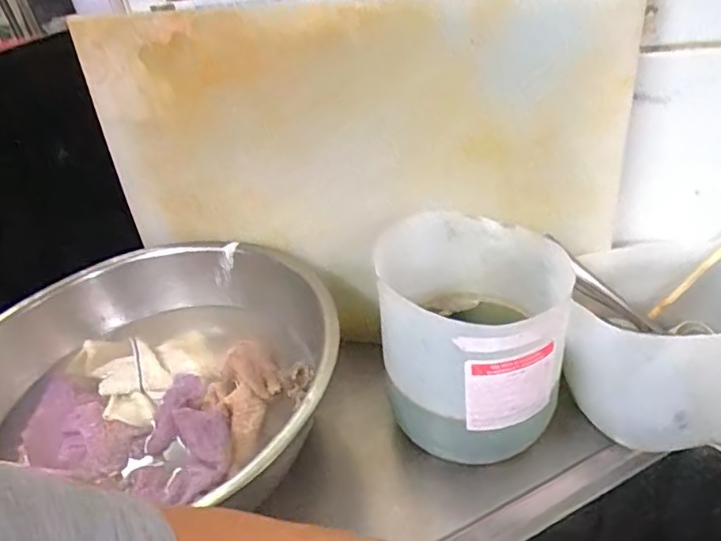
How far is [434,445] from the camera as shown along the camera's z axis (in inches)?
19.91

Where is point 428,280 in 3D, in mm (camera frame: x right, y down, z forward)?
(64, 9, 567)

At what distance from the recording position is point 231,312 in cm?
63.8

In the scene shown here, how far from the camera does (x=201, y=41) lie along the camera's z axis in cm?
51.2

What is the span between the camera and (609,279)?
21.00 inches

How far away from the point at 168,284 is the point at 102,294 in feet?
0.26

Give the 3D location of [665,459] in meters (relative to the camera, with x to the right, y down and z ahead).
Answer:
(0.260, 0.161, 0.508)

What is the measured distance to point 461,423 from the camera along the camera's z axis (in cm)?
46.8

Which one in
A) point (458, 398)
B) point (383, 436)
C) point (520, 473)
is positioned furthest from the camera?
point (383, 436)

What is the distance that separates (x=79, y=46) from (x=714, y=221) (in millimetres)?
592

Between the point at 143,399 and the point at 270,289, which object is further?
the point at 270,289

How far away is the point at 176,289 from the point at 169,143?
0.15 meters

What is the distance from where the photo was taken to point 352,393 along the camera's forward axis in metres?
0.60

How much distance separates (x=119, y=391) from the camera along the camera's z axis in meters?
0.55

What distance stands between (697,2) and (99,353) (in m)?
0.61

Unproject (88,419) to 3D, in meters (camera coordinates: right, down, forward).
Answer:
(-0.240, 0.131, 0.521)

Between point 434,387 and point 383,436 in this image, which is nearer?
point 434,387

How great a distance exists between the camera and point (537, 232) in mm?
516

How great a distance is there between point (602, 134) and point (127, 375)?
1.537 ft

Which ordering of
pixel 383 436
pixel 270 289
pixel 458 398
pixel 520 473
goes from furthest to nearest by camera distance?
1. pixel 270 289
2. pixel 383 436
3. pixel 520 473
4. pixel 458 398

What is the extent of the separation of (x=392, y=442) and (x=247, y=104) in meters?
0.34

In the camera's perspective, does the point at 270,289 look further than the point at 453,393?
Yes

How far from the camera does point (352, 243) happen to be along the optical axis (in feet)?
1.87
